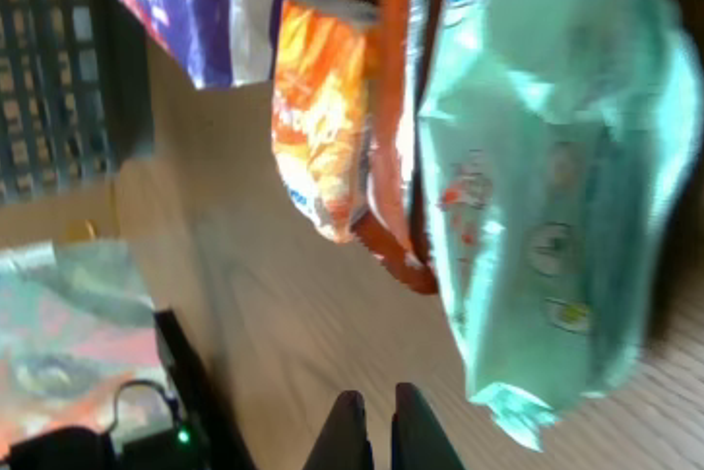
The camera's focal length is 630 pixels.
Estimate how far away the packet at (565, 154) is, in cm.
11.5
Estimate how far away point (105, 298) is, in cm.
107.7
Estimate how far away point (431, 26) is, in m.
0.140
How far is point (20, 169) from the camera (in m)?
0.558
